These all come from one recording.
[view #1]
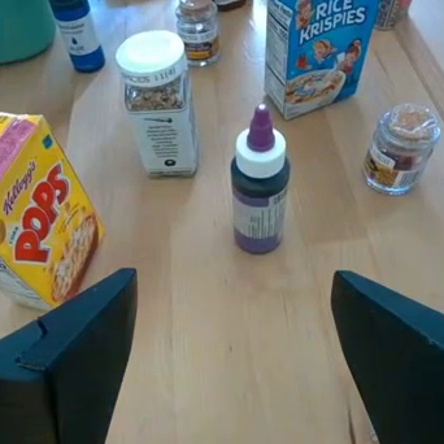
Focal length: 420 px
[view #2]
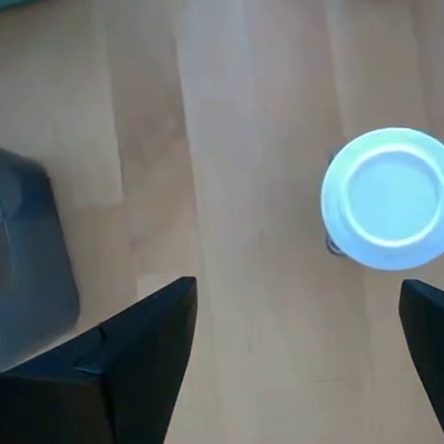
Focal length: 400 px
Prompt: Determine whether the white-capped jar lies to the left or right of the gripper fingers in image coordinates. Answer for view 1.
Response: left

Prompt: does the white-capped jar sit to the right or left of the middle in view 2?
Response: right

